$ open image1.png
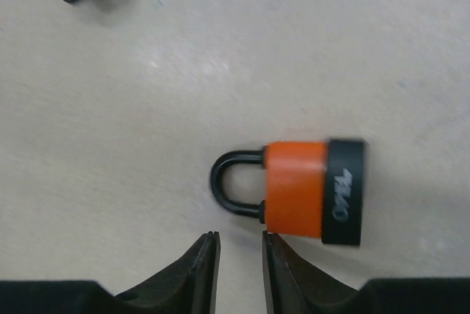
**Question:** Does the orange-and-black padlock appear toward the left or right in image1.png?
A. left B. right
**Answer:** B

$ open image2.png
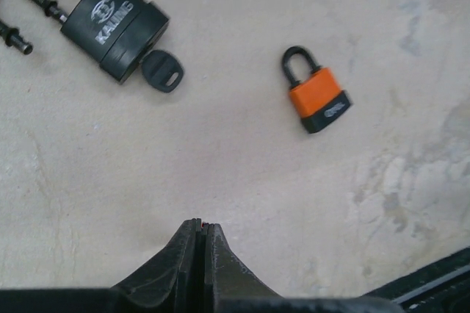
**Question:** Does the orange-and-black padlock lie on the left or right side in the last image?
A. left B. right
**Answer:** B

